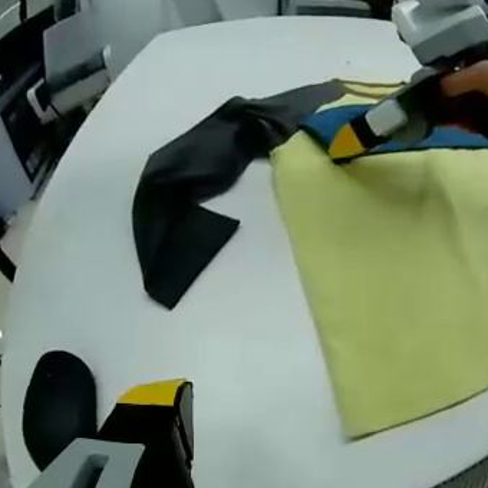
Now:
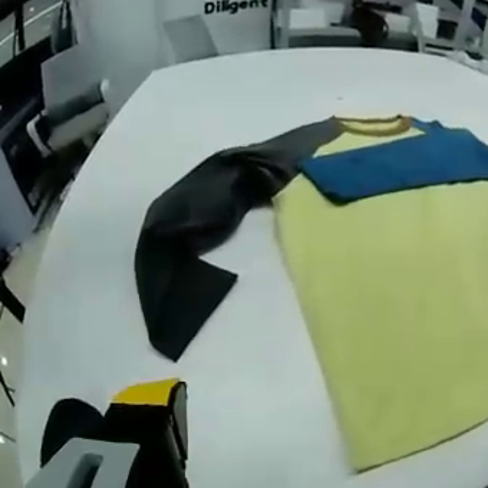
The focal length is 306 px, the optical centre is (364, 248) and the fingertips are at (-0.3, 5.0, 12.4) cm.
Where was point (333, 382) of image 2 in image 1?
[328, 342]
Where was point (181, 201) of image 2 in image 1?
[182, 151]
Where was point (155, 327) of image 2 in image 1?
[151, 275]
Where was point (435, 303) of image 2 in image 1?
[435, 265]
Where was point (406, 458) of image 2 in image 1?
[401, 427]
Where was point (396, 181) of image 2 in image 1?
[398, 142]
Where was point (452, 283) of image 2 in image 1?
[453, 245]
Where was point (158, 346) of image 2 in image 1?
[153, 294]
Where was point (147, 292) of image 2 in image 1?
[144, 241]
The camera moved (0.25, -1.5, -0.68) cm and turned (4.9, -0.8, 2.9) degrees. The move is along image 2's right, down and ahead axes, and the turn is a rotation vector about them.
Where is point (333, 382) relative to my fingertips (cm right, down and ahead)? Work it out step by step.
Match in image 1: (328, 342)
Lens distortion: too large to triangulate
Estimated depth ~ 18.9 cm
Right of the camera ~ -2.0 cm
Down from the camera ~ 8.9 cm
Offset = (right, down, depth) - fingertips = (-2.0, 8.9, 18.9) - (-0.3, 5.0, 12.4) = (-1.7, 3.9, 6.5) cm
Between the fingers? no
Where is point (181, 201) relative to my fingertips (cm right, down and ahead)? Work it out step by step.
Match in image 1: (182, 151)
Lens distortion: too large to triangulate
Estimated depth ~ 26.9 cm
Right of the camera ~ -18.6 cm
Down from the camera ~ -4.8 cm
Offset = (right, down, depth) - fingertips = (-18.6, -4.8, 26.9) - (-0.3, 5.0, 12.4) = (-18.3, -9.8, 14.5) cm
Between the fingers? no
